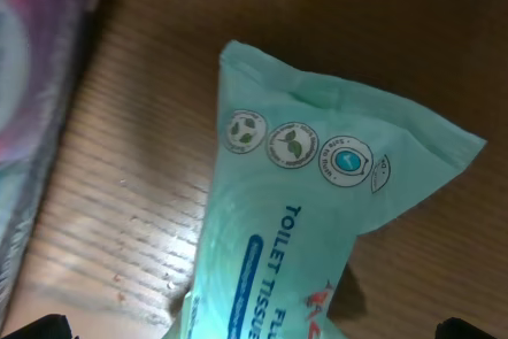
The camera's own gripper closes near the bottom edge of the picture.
[INFO] fingertips to the mint packet (millimetres; use signs: + is left and up and forward): (-25, 39, 30)
